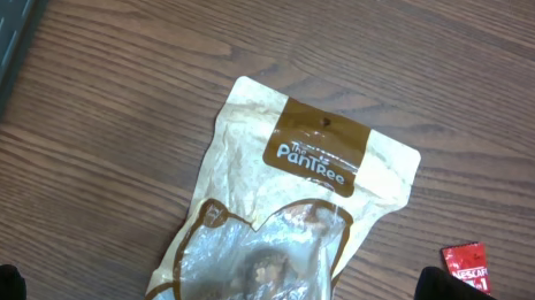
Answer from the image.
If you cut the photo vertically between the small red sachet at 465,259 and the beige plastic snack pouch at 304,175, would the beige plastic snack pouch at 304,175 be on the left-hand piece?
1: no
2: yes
2
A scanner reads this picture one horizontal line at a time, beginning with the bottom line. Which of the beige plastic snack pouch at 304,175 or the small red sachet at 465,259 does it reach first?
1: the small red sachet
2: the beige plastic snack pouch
1
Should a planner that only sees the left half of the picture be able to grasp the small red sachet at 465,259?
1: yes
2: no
2
